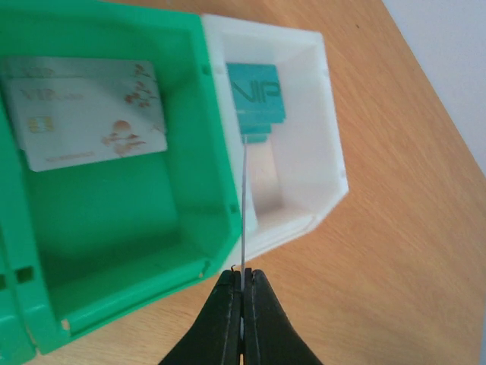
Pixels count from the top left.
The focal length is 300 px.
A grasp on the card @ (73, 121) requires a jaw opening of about 54 mm.
